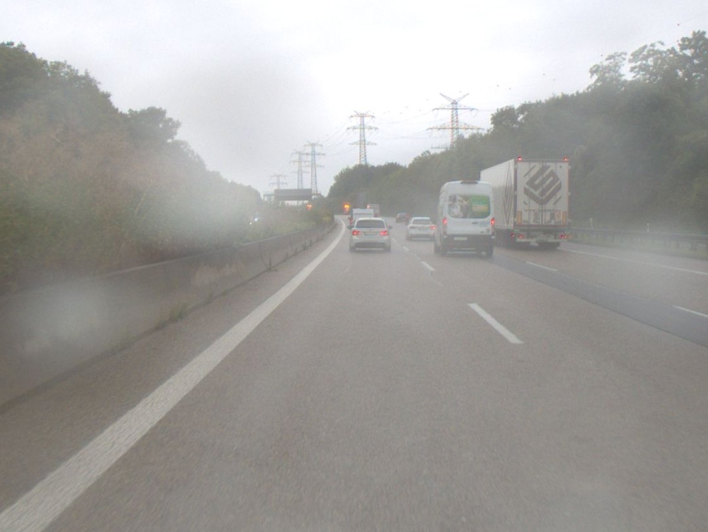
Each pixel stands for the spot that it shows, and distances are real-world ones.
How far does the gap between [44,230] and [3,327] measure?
1061mm

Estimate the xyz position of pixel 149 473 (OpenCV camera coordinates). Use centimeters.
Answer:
(-123, 118, 675)

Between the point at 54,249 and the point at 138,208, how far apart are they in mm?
7953

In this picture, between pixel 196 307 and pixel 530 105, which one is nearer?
pixel 196 307

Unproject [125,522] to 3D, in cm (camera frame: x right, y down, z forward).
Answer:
(-114, 123, 566)

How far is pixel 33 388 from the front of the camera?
30.6 feet

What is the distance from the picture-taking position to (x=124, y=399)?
940 centimetres

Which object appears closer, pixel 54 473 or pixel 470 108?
pixel 54 473

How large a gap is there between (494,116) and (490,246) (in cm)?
1050

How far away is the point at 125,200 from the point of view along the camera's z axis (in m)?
15.5

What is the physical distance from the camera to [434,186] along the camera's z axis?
4928 centimetres

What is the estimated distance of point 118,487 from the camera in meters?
6.42

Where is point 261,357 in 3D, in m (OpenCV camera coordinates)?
(-1.00, 0.95, 12.12)

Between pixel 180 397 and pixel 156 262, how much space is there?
7261mm

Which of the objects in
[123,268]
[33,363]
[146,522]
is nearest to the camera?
[146,522]

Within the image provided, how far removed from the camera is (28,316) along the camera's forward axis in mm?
9797

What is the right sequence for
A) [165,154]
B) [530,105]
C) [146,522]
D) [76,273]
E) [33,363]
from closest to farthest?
[146,522] < [33,363] < [76,273] < [165,154] < [530,105]

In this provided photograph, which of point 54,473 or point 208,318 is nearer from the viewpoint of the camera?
point 54,473

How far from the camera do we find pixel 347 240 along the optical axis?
4467 centimetres

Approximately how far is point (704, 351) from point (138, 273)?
7050 millimetres

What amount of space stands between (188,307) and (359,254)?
28.5 metres

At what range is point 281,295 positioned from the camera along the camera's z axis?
2175cm

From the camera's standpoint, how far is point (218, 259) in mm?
21726
